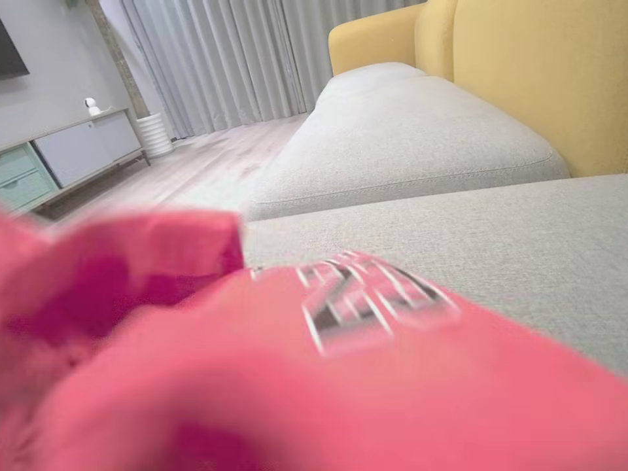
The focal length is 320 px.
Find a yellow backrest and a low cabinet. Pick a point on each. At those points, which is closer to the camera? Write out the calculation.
Yellow backrest: at (590, 86), depth: about 45.3 cm
Low cabinet: at (33, 164), depth: about 188.1 cm
Depths: 45.3 < 188.1
Answer: yellow backrest
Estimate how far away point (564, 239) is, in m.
0.240
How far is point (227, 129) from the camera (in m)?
3.620
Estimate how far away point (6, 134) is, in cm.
200.2
